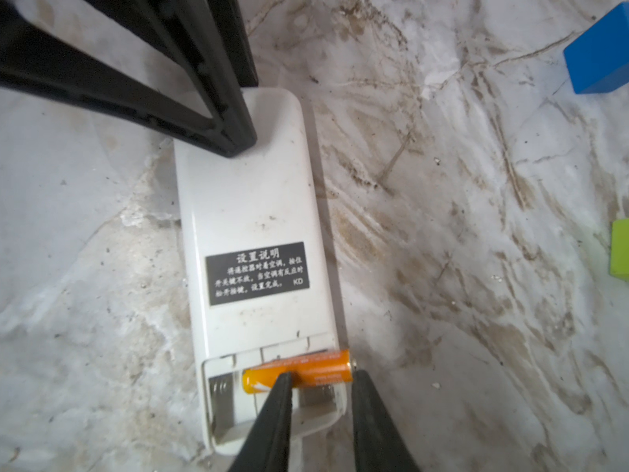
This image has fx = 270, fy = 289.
Operator: Suppose the battery at [324, 367] stays put and the blue cube at [628, 43] gets nudged toward it. Seen from the camera, does the blue cube at [628, 43] slide right or left?
Robot: Left
Operator: Would it be false to say the blue cube at [628, 43] is to the right of the battery at [324, 367] from the camera's view?
Robot: No
Operator: In OpenGL-style texture coordinates with v = 0 at the bottom of the image, which has the smaller v, the battery at [324, 367] or the blue cube at [628, 43]?
Robot: The battery
